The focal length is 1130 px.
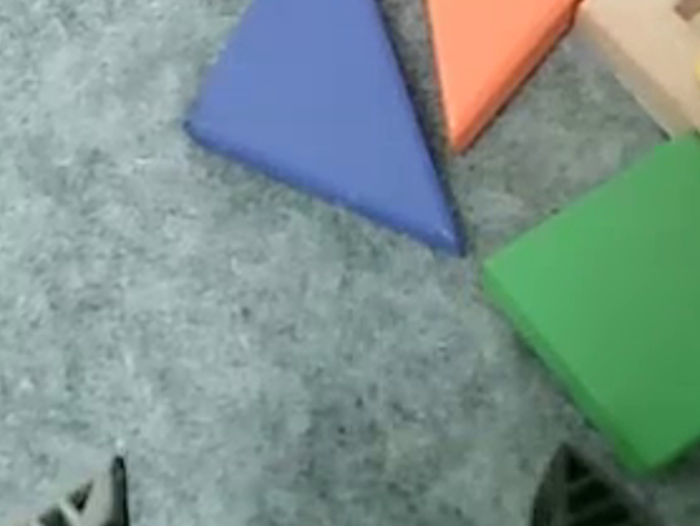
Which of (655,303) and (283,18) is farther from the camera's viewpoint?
(283,18)

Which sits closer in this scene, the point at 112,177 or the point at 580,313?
the point at 580,313

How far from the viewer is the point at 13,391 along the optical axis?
0.170 metres

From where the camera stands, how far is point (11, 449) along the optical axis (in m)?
0.167

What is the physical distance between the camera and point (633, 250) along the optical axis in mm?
158

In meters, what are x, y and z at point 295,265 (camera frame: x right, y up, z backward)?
(-0.008, 0.000, -0.174)

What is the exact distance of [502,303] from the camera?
161 millimetres

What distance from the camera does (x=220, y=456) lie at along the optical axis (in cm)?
16.3

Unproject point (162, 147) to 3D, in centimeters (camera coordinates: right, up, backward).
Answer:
(-3.0, 1.9, -18.4)

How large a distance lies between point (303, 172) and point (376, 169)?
0.036 feet

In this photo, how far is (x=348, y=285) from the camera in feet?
0.562

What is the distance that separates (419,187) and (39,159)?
0.212ft

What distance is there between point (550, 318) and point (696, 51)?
4.5 centimetres

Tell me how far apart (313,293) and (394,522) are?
3.6cm

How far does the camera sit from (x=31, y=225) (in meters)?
0.181

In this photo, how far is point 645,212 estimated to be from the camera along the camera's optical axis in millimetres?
160

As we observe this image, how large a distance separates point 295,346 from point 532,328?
0.035 m

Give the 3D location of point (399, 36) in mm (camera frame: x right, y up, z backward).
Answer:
(8, 36, -186)

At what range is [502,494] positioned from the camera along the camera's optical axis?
15.7 cm

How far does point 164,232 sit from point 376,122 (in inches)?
1.48
